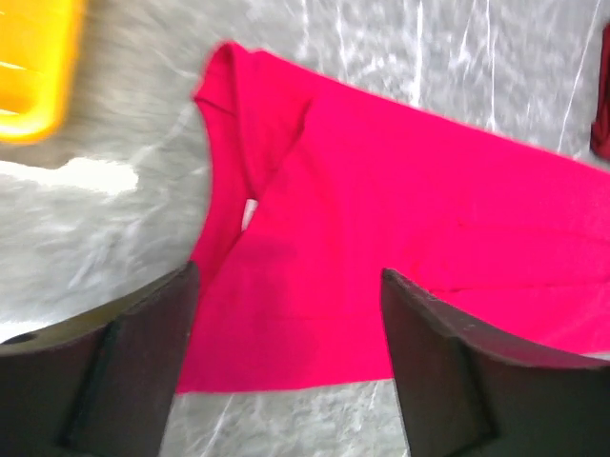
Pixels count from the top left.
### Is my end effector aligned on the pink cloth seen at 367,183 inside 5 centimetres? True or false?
False

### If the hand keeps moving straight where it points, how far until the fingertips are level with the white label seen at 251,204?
11.1 centimetres

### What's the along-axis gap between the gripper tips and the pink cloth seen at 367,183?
15.6 centimetres

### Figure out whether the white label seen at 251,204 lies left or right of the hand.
Left

